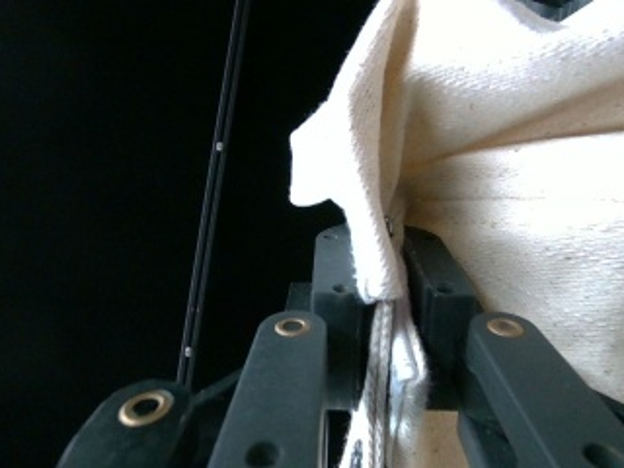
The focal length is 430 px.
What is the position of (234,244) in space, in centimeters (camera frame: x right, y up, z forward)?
(-21.8, -3.1, 123.6)

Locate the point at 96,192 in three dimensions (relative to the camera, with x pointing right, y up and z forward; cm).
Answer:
(-56.2, 11.0, 114.5)

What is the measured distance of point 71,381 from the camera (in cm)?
114.2

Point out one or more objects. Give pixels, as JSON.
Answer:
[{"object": "pinched hem", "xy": [385, 272]}]

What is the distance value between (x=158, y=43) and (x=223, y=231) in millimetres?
540

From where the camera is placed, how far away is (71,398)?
1.144 meters

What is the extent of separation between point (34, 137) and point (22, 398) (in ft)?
2.175

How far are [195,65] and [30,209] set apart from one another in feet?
1.873

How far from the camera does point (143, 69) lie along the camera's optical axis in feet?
3.838

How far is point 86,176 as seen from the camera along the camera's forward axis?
1.138 m

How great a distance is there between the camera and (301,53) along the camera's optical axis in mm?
1291

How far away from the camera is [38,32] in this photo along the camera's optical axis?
1.108m

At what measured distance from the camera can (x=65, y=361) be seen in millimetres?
1137

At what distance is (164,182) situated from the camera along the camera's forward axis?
1.183 meters

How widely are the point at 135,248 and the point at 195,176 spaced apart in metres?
0.252
